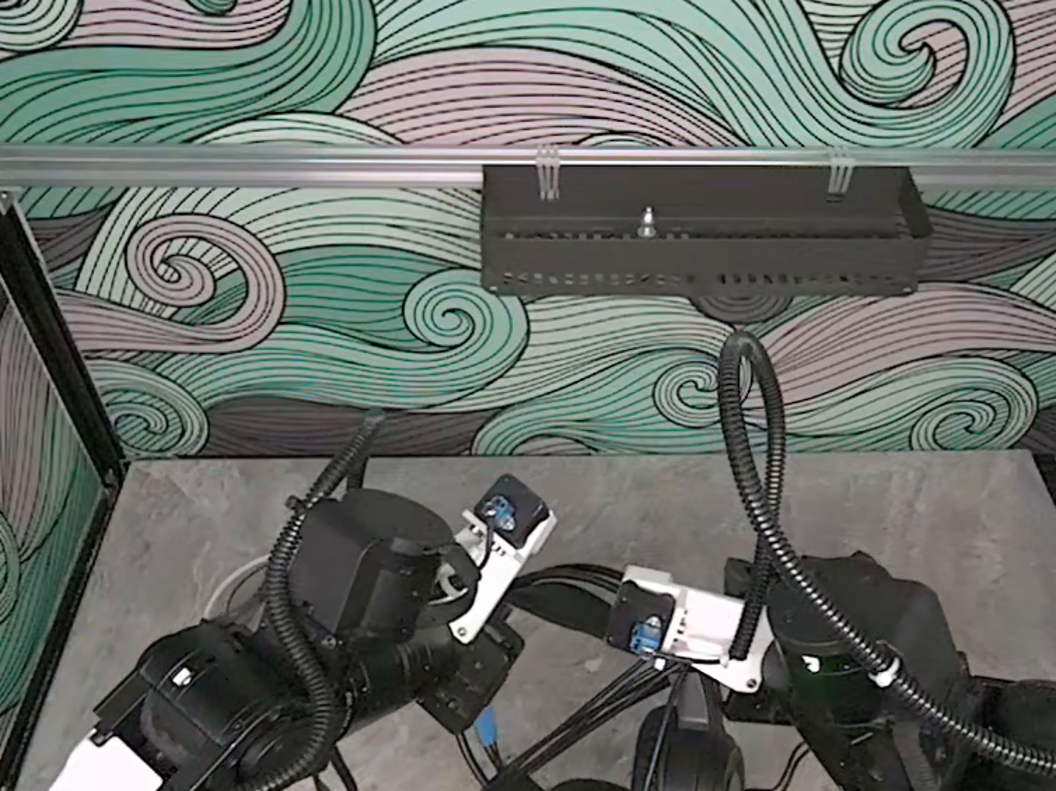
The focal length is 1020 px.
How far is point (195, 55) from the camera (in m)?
0.916
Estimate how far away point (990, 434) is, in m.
1.273
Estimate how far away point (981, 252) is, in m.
1.080
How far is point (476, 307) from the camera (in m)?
1.141
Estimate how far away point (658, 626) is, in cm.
53.5
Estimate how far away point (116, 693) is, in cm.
44.8
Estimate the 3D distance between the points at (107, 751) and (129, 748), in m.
0.010
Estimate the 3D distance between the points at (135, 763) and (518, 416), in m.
0.852
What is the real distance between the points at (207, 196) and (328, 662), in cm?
73.1
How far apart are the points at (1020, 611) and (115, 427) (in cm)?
107.5
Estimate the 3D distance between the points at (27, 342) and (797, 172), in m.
0.830
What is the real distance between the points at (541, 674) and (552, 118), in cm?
54.6
